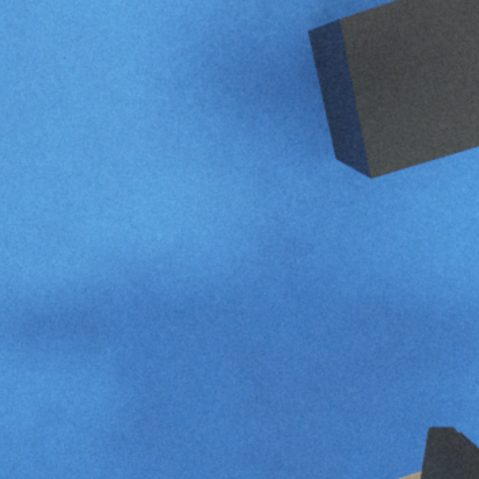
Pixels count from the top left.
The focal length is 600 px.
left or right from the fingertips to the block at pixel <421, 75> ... Right.
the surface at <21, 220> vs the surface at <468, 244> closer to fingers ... The surface at <21, 220>.
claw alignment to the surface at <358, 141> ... Right 0.06m, up 0.05m.
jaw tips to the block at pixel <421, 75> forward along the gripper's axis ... 0.10m.
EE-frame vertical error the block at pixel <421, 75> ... Up 0.07m.
